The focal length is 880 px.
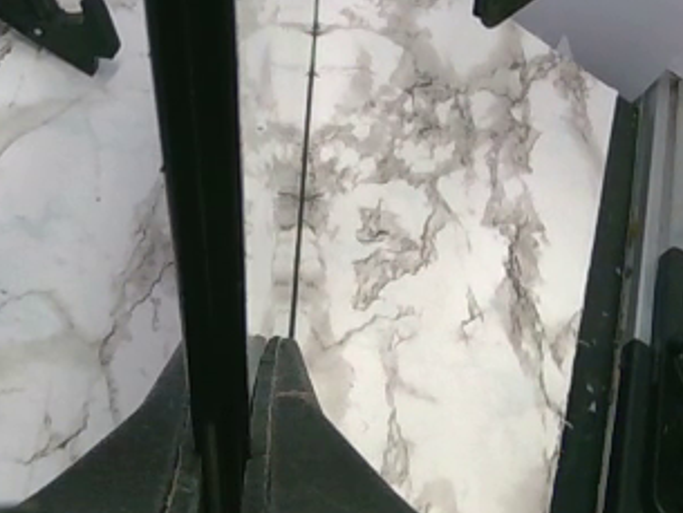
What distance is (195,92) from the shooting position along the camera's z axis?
0.217 feet

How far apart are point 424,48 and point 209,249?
51.1 centimetres

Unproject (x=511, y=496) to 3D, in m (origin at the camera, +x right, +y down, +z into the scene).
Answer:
(0.073, 0.103, 0.383)

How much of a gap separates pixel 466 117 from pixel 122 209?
0.818ft

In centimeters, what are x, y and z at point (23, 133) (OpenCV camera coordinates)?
(-13.6, -5.3, 36.6)

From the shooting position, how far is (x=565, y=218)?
0.529 m

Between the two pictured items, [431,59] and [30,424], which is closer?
[30,424]

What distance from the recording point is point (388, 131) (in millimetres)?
494

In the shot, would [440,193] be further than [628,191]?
No

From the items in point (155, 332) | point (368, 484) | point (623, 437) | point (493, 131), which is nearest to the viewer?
point (368, 484)

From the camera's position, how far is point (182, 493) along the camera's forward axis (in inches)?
3.21

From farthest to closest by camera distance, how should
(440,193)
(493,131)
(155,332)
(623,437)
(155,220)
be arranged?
(493,131)
(440,193)
(623,437)
(155,220)
(155,332)

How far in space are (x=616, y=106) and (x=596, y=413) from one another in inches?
11.16

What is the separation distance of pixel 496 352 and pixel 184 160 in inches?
14.78

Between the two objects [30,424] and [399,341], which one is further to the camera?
[399,341]

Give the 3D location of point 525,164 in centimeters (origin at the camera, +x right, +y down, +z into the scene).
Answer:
(11.0, -5.6, 54.2)

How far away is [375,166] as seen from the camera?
0.469m

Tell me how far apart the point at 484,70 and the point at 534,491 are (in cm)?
29.6

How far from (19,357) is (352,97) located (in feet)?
0.848

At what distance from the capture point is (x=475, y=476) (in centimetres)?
38.0

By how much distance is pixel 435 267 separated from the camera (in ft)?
1.463

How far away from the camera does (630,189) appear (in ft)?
1.922

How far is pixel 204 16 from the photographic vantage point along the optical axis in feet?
0.206
